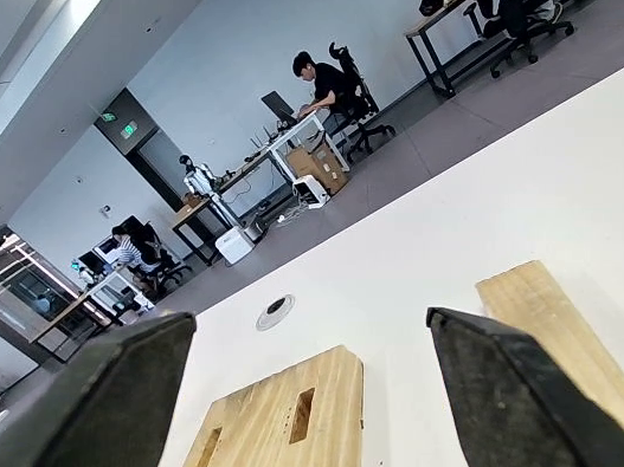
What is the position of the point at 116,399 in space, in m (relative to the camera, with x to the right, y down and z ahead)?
(-0.035, 0.030, 0.062)

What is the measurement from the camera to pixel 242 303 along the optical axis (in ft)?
1.740

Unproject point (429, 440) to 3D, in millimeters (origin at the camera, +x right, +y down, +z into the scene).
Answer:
(61, 108, 174)

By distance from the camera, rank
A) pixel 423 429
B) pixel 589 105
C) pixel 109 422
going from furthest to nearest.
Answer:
pixel 589 105
pixel 423 429
pixel 109 422

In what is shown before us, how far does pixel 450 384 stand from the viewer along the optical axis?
0.275 ft

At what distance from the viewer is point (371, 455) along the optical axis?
0.185 metres

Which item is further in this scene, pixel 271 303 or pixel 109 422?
pixel 271 303

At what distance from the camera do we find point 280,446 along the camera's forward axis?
0.653ft

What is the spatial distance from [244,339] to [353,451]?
26.7cm

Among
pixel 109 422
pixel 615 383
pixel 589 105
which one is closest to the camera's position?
pixel 109 422

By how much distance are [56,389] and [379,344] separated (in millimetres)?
226

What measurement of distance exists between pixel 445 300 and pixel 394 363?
61 mm

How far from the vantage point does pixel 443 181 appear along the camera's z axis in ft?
1.385

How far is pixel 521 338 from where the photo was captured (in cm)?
6.6

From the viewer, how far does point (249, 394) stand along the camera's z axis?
0.265 meters

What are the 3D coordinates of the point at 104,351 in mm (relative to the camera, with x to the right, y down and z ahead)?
(-39, 22, 66)

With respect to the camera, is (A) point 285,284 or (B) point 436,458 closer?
(B) point 436,458

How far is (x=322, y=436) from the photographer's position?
18.9 centimetres

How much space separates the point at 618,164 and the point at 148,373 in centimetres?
32.7

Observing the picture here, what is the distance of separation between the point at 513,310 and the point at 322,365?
0.125m

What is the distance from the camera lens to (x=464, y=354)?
0.252 ft

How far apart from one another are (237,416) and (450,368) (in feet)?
0.703
